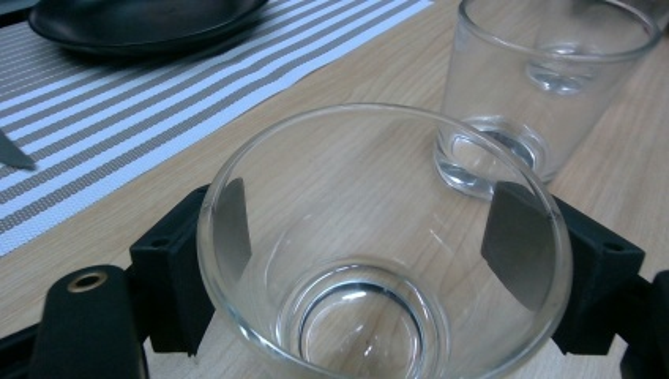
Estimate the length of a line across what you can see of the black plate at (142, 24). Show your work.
True size ≈ 16.5 cm
Opposite edges: (32, 28), (234, 28)
Size in the image = 234 − 32 = 202 px
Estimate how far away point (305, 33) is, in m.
0.321
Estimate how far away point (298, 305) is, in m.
0.128
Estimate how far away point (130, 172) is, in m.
0.199
